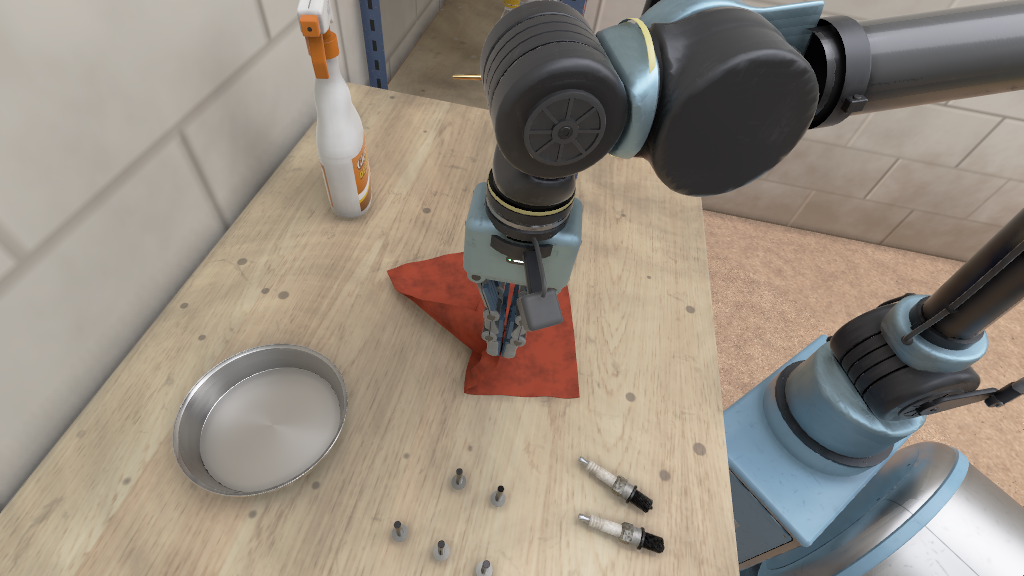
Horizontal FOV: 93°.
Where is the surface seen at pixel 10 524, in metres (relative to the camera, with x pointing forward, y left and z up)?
(0.414, 0.425, -0.200)

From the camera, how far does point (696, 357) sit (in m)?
0.594

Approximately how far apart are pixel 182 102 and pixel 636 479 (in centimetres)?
62.4

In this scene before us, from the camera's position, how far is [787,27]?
0.975 ft

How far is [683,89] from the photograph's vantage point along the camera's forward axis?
257 millimetres

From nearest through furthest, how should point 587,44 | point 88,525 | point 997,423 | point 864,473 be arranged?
point 587,44 < point 88,525 < point 864,473 < point 997,423

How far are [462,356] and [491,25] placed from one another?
1.106 metres

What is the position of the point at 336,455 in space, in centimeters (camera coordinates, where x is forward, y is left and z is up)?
(47.7, 17.1, -16.4)

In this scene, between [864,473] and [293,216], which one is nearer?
[293,216]

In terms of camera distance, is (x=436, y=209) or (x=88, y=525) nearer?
(x=88, y=525)

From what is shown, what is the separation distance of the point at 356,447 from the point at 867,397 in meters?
0.712

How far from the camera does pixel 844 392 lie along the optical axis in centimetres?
75.0

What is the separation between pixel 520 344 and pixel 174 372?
1.207ft

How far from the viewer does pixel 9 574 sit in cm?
39.3

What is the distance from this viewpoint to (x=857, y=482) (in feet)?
2.700

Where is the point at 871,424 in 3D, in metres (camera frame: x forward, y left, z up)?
(0.727, -0.535, -0.203)

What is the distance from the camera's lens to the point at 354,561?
42.3 cm

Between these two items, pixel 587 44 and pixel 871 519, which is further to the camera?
pixel 871 519

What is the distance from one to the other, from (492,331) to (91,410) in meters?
0.404

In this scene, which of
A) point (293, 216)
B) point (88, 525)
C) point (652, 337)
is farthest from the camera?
point (293, 216)

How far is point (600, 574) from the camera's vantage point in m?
0.437

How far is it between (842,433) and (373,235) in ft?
2.524

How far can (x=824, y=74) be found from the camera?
1.124ft
